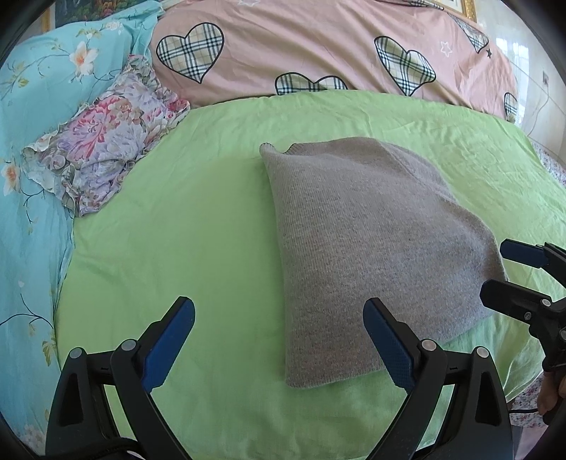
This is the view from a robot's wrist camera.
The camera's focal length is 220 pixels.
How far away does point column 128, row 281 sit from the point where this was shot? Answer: 21.6 cm
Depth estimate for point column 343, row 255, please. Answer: 15.9 cm
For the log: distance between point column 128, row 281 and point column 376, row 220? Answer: 27.7 cm
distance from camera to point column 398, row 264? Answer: 15.4 cm
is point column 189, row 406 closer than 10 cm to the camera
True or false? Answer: False
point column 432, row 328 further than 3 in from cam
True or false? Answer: True
